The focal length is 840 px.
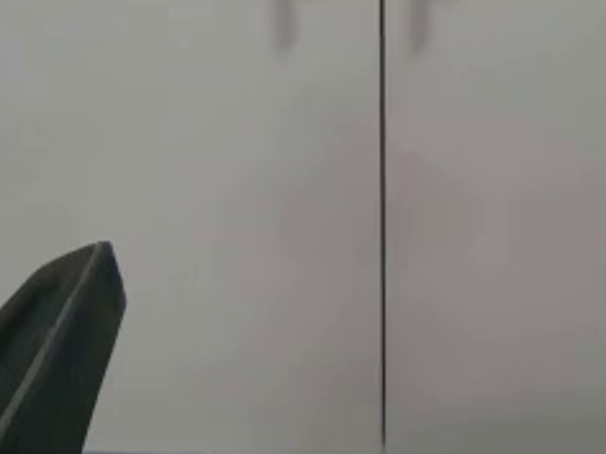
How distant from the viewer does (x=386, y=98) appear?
56.1 centimetres

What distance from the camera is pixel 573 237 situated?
607 millimetres

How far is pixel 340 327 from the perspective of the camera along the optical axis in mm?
691

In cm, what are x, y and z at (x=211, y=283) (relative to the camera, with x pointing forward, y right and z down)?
(67.7, -7.3, 4.7)

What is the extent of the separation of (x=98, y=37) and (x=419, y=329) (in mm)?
331

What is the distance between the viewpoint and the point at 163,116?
23.24 inches

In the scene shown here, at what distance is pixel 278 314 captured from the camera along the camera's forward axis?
0.688 meters

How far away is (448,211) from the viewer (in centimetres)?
60.7

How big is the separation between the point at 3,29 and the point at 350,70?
226 mm

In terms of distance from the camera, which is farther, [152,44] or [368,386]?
[368,386]

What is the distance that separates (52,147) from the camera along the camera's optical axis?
0.615 meters

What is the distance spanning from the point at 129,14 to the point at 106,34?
0.074 ft

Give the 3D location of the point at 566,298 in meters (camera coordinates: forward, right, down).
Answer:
(0.643, 0.209, 0.057)

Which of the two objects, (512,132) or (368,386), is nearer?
(512,132)

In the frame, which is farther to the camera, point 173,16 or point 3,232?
point 3,232

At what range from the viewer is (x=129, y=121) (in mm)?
595

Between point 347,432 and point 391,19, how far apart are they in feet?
1.326

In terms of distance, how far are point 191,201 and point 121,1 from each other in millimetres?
153

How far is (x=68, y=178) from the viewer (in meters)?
0.631

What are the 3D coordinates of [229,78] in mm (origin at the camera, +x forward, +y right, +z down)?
(565, -48, -97)

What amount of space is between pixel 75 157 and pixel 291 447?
350 mm
